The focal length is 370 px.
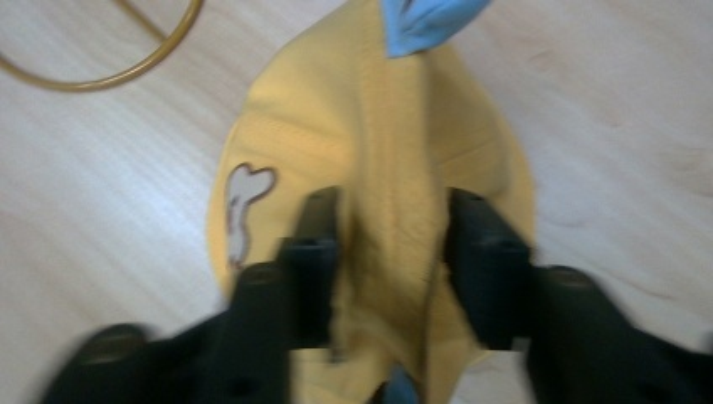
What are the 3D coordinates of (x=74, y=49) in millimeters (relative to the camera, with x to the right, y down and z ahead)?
(-173, -94, 223)

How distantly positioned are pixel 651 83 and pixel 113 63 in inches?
12.66

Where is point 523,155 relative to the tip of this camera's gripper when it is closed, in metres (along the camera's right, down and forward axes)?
(0.088, -0.033, 0.097)

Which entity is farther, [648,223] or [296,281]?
[648,223]

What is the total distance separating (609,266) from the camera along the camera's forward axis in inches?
8.19

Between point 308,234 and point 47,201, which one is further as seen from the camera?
point 47,201

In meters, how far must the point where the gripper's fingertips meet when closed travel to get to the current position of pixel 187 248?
0.153

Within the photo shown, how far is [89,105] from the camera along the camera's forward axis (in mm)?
222

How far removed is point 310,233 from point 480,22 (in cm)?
19.6

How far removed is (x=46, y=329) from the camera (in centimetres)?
21.7

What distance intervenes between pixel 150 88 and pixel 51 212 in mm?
97

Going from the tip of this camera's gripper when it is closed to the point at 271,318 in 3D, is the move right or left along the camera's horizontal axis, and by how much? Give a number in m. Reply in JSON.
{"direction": "left", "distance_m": 0.022}

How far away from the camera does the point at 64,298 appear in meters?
0.218

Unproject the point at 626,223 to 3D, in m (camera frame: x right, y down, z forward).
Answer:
(0.156, 0.012, 0.209)

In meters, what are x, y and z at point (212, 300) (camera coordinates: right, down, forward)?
(-0.085, 0.058, 0.215)

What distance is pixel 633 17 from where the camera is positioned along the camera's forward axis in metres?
0.213

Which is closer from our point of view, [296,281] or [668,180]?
[296,281]

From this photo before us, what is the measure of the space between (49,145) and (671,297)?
0.378 m

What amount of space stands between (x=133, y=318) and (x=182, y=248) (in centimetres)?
5.1

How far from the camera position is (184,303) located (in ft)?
0.708

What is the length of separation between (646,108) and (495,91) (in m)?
0.088

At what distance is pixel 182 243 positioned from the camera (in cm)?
21.7

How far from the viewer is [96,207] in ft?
0.721

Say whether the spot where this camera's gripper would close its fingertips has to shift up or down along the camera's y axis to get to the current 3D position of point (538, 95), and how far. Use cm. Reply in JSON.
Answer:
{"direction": "up", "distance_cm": 6.9}

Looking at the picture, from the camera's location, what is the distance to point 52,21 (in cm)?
22.5
